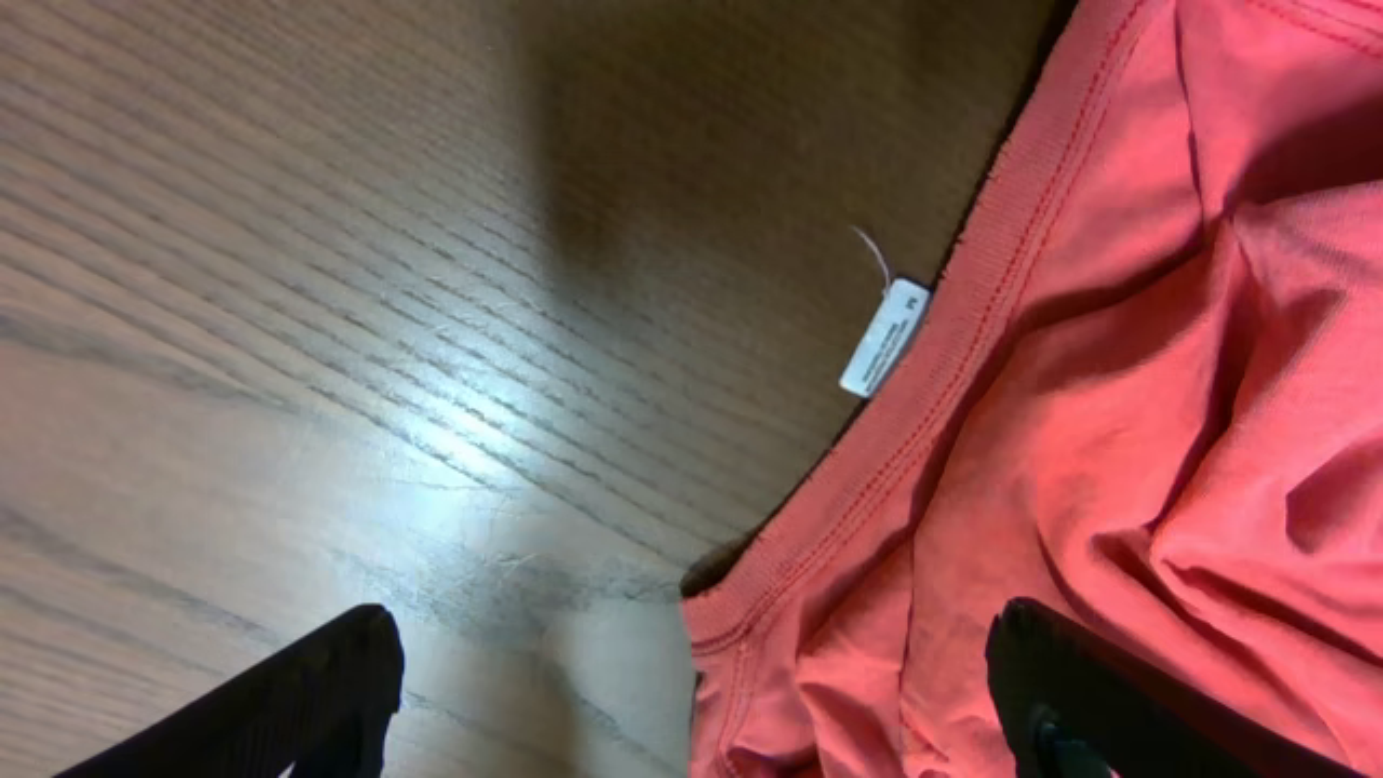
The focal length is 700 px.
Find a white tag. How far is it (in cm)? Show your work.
Location: (891, 331)
Endpoints: (855, 395), (916, 283)
Size in the image = √((916 - 855)² + (395 - 283)²) = 128 px
Real size ≈ 3.3 cm
Depth = focal length · real size / size in the image = 700 · 3.3 / 128 = 18.0 cm
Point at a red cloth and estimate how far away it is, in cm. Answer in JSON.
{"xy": [1107, 457], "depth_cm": 17.2}
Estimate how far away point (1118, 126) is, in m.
0.162
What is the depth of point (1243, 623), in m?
0.192
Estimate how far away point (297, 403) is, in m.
0.174
